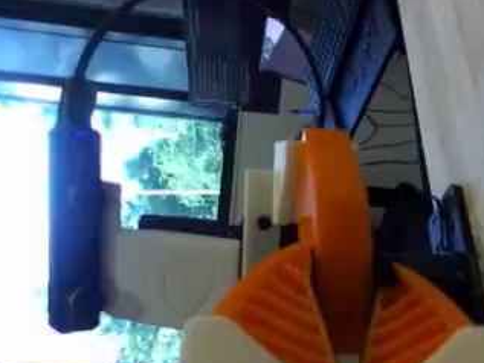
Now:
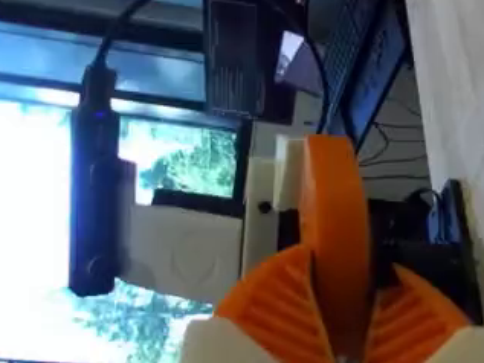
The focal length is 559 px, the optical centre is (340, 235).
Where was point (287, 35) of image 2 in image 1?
[271, 22]
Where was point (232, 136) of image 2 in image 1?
[218, 124]
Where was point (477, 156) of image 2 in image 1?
[479, 158]
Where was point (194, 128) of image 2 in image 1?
[178, 118]
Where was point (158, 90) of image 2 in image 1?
[138, 81]
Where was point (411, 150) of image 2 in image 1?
[400, 134]
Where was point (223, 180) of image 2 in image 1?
[210, 167]
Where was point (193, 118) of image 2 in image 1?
[176, 108]
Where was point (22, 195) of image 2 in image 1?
[4, 194]
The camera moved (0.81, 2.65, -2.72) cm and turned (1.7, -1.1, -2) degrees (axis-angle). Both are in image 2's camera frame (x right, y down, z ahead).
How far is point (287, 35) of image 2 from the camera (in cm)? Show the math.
Match in image 1: (271, 22)
Lens distortion: small
Corrected for the turn = (271, 22) rotated by (-1.7, 1.1, 2) degrees = (290, 39)
Disparity in y = 39 - 35 = 4 px, too small to triangulate
Estimated depth ~ 214.2 cm
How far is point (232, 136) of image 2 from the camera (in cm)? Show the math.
Match in image 1: (218, 124)
Lens distortion: small
Corrected for the turn = (218, 124) rotated by (-1.7, 1.1, 2) degrees = (233, 138)
Disparity in y = 138 - 136 = 2 px, too small to triangulate
Estimated depth ~ 354.3 cm
